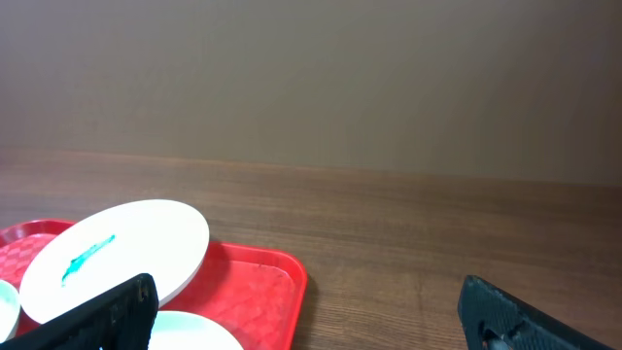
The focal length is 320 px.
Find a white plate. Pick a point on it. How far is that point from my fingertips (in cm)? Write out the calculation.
Where the fingertips would meet: at (307, 289), depth ≈ 9.5 cm
White plate: at (117, 254), depth ≈ 37.1 cm
Forward = object depth - fingertip depth = 37.1 - 9.5 = 27.6 cm
Right of the fingertips ≈ -22.6 cm
Down from the fingertips ≈ 6.1 cm
Straight-line distance = √(forward² + right² + down²) = √(27.6² + (-22.6)² + 6.1²) = 36.2 cm
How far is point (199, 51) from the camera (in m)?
0.567
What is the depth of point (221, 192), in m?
0.537
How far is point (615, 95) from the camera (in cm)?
49.0
